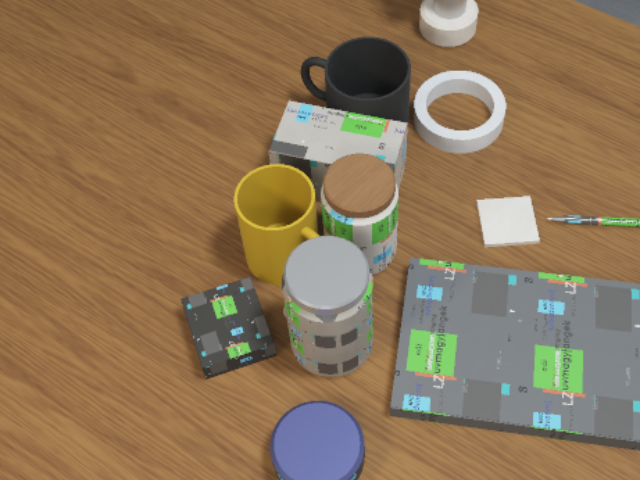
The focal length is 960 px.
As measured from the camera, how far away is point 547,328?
929 millimetres

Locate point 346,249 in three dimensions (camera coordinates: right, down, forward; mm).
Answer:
(23, 8, 850)

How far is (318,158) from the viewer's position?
98.4 centimetres

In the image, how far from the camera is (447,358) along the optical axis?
0.916 metres

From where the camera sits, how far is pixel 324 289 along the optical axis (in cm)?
82.9

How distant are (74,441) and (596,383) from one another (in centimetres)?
49.1

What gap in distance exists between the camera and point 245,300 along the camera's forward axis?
95.3 centimetres

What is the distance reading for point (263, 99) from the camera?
1.130m

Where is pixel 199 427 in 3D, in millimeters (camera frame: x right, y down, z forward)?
(-114, 178, 913)

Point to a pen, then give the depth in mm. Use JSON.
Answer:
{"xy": [621, 222], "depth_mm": 1004}

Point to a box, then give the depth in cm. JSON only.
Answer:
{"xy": [228, 328], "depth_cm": 93.8}

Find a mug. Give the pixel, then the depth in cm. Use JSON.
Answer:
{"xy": [364, 78], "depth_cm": 110.0}

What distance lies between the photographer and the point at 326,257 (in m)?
0.846

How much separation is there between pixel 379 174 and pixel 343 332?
0.525 feet

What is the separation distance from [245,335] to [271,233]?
0.104 meters

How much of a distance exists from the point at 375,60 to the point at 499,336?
34.5 cm

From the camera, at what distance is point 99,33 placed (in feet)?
3.940

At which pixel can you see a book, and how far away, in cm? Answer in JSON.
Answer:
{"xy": [529, 354], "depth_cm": 91.5}
